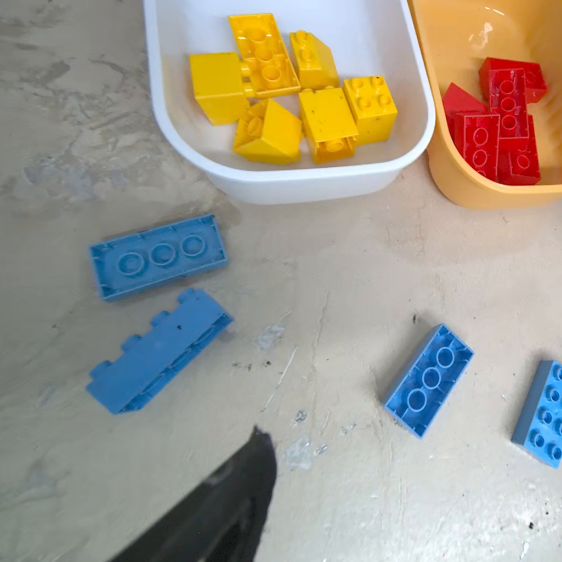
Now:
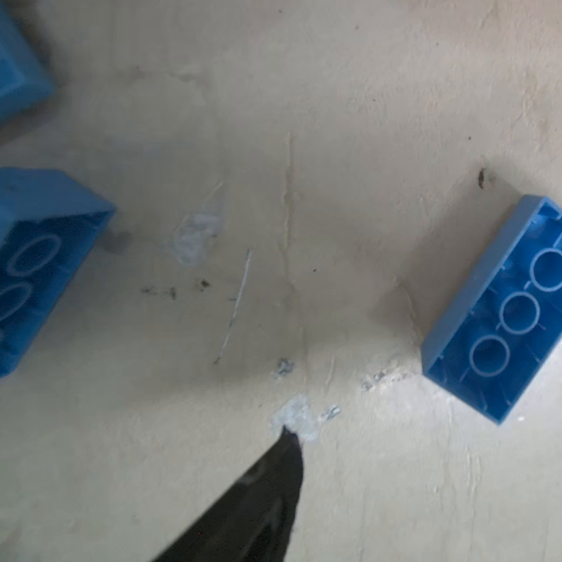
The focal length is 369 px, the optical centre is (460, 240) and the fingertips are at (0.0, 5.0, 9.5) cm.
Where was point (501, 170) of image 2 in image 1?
[423, 316]
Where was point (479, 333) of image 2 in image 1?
[412, 387]
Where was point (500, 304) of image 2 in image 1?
[422, 374]
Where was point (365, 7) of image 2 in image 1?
[369, 243]
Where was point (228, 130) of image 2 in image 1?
[299, 287]
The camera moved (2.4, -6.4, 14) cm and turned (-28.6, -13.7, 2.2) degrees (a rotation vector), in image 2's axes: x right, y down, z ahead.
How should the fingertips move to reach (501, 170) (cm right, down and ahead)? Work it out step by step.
Match in image 1: (423, 316)
Lens distortion: small, but non-square pixels can throw off triangulation
Estimated depth ≈ 13.0 cm
Right of the camera ≈ 1.5 cm
Down from the camera ≈ -2.3 cm
Offset = (right, down, depth) - fingertips = (1.5, -2.3, 13.0) - (0.0, 5.0, 9.5) = (1.5, -7.3, 3.5) cm
Would the fingertips close on that exact spot? no
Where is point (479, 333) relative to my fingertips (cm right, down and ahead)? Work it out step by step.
Match in image 1: (412, 387)
Lens distortion: small
Corrected for the turn = (412, 387) rotated by (28.6, 13.7, -2.2) degrees = (505, 195)
Disparity in y = 195 - 333 = -138 px
Pixels from centre = 195 - 240 = -45 px
Depth = (focal length × move down - pixels from centre × move ahead) / disparity = (369 × (-6.4) - (-45) × 14) / (-138) = (-2361.6 - (-630)) / (-138) = -1731.6 / (-138) = 12.5 cm
Right of the camera ≈ 0.6 cm
Down from the camera ≈ 2.9 cm
Offset = (right, down, depth) - fingertips = (0.6, 2.9, 12.5) - (0.0, 5.0, 9.5) = (0.6, -2.1, 3.0) cm
Would the fingertips close on that exact spot? no
